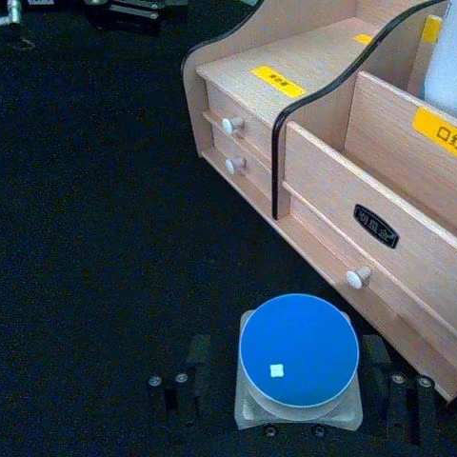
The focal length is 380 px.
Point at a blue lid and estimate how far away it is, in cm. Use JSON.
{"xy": [297, 343], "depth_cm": 16.9}
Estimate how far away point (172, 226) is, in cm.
29.1
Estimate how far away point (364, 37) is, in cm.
32.0
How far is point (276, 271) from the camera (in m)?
0.263
